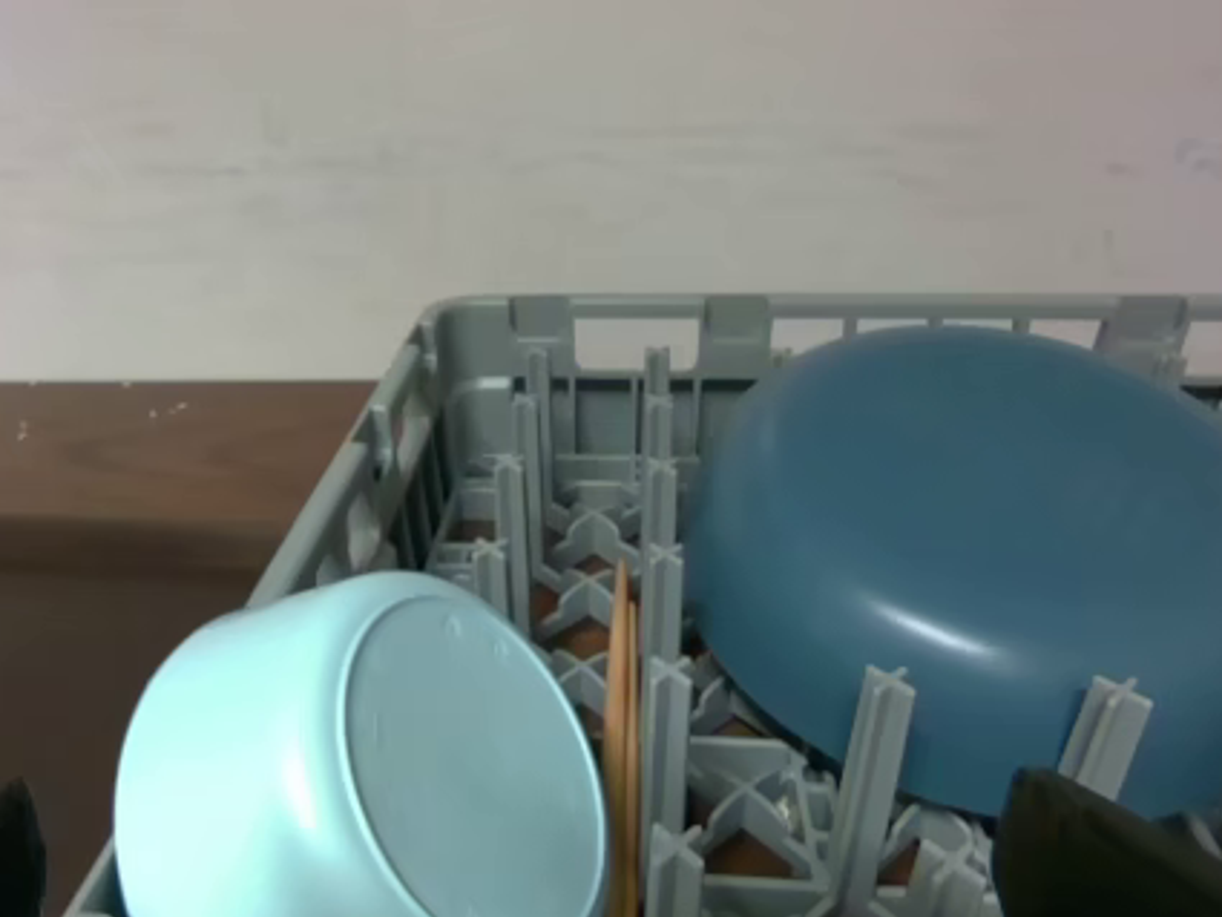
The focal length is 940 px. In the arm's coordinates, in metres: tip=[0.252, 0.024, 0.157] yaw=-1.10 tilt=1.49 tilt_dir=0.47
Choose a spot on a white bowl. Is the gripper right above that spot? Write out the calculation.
White bowl: pixel (360, 806)
Where the gripper would land: below the picture
Gap right in the picture: about -0.033 m
Gap up in the picture: about 0.057 m
Picture right, in the arm's axes = (cos(yaw), sin(yaw)) = (cos(-1.10), sin(-1.10)) = (0.454, -0.891)
Picture up, in the arm's axes = (-sin(yaw), cos(yaw)) = (0.891, 0.454)
Move = gap right * picture right + gap up * picture up = -0.033 * (0.454, -0.891) + 0.057 * (0.891, 0.454) = (0.036, 0.055) m
Goal = tip + move = (0.252, 0.024) + (0.036, 0.055) = (0.288, 0.079) m
Distance to move = sqrt(0.036^2 + 0.055^2) = 0.066 m
Lined up (within 0.02 m)? 0.066 >= 0.02, so no
